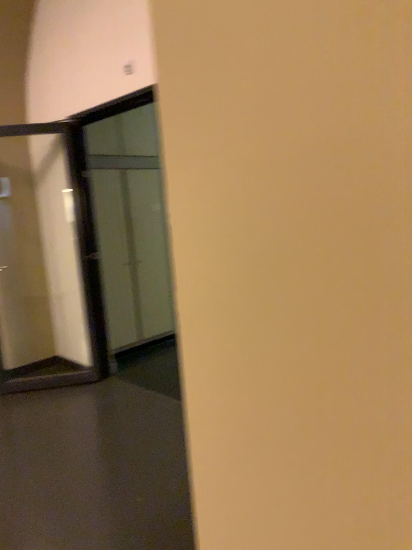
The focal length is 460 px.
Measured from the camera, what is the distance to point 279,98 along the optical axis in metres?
0.75

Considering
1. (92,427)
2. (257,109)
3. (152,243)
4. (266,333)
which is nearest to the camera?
(257,109)

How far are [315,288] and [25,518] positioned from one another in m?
2.15

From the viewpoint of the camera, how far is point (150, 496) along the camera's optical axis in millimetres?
2326

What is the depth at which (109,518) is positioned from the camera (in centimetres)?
218

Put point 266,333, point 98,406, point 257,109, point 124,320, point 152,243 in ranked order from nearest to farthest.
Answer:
point 257,109 < point 266,333 < point 98,406 < point 124,320 < point 152,243

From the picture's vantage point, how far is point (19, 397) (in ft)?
12.2

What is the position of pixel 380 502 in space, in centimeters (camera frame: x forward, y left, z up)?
(74, -28, -37)

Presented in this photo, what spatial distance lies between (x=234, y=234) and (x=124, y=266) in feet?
11.6

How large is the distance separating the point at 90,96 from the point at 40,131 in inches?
21.9

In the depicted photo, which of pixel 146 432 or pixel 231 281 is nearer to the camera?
pixel 231 281

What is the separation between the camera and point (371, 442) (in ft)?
2.40

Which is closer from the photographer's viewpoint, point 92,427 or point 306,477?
point 306,477

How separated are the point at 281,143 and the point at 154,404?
2977 millimetres

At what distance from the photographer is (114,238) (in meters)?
4.41

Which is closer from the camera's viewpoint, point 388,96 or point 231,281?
point 388,96

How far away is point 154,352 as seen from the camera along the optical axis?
453 cm

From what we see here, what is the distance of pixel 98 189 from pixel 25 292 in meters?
1.19

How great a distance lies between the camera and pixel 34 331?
4316 millimetres

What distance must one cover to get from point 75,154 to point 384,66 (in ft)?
12.5

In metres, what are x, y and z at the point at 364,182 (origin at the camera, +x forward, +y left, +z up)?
(0.67, -0.23, 0.13)

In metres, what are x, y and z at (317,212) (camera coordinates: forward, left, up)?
(0.74, -0.18, 0.09)

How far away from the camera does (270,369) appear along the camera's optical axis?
0.87m
